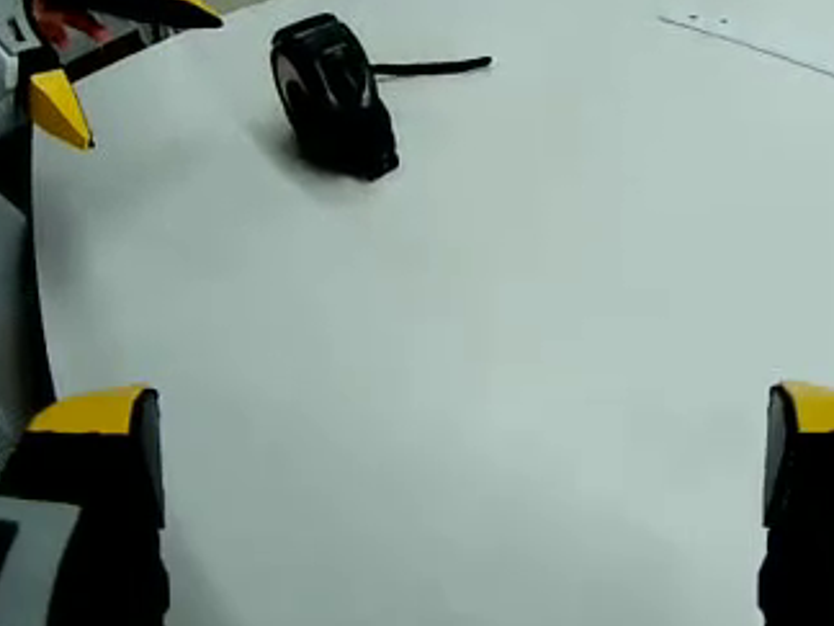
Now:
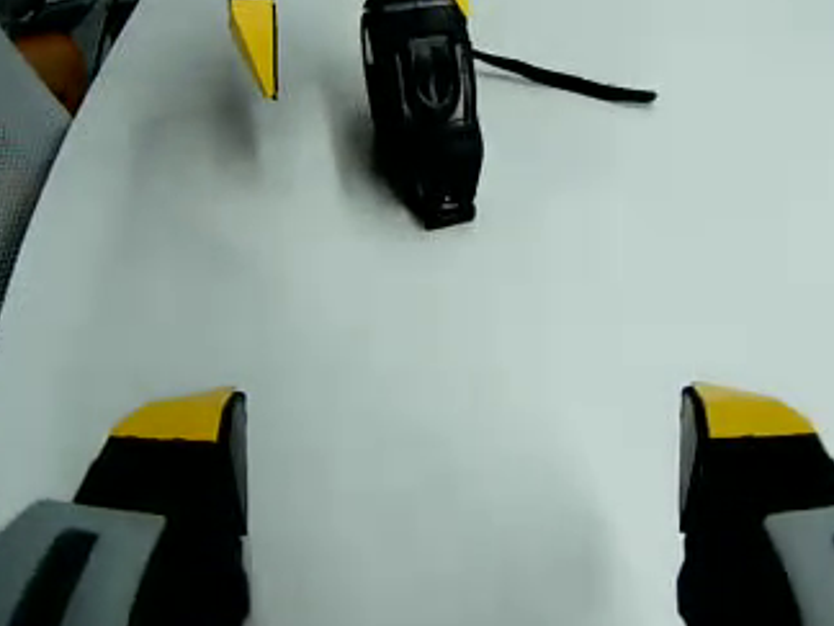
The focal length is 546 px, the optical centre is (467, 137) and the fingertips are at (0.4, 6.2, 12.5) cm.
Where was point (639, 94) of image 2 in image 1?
[478, 61]
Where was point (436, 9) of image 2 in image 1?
[331, 27]
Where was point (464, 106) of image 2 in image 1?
[369, 90]
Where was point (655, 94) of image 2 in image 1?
[490, 58]
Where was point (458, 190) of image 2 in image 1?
[386, 145]
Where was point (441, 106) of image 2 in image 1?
[358, 90]
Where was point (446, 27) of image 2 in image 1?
[343, 36]
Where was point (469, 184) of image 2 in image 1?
[390, 140]
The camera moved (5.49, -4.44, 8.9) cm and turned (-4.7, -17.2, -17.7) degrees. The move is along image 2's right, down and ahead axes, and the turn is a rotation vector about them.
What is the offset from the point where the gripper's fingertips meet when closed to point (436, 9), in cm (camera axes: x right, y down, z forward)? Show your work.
In image 1: (331, 27)
Lens distortion: small
Corrected for the turn = (331, 27) rotated by (4.7, 17.2, 17.7) degrees = (541, -29)
Parallax in x = 541 - 436 = 105 px
Pixels from centre = 541 - 467 = 74 px
Depth = (focal length * move right - pixels from centre * move ahead) / parallax = (546 * 5.49 - 74 * 8.9) / 105 = (2997.54 - 658.6) / 105 = 2338.94 / 105 = 22.3 cm
Right of the camera: about -1.3 cm
Down from the camera: about -5.4 cm
From the fingertips = (right, down, depth) - fingertips = (-1.3, -5.4, 22.3) - (0.4, 6.2, 12.5) = (-1.7, -11.6, 9.8) cm
Would closing now pinch that exact spot? no
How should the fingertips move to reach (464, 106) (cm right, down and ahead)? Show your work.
In image 1: (369, 90)
Lens distortion: small
Corrected for the turn = (369, 90) rotated by (4.7, 17.2, 17.7) degrees = (558, 43)
Parallax in x = 558 - 464 = 94 px
Pixels from centre = 558 - 467 = 91 px
Depth = (focal length * move right - pixels from centre * move ahead) / parallax = (546 * 5.49 - 91 * 8.9) / 94 = (2997.54 - 809.9) / 94 = 2187.64 / 94 = 23.3 cm
Right of the camera = (x - centre x) * depth / focal length = (464 - 467) * 23.3 / 546 = -0.1 cm
Down from the camera = (y - centre y) * depth / focal length = (106 - 137) * 23.3 / 546 = -1.3 cm
From the fingertips = (right, down, depth) - fingertips = (-0.1, -1.3, 23.3) - (0.4, 6.2, 12.5) = (-0.5, -7.5, 10.8) cm
Would closing now pinch that exact spot? no
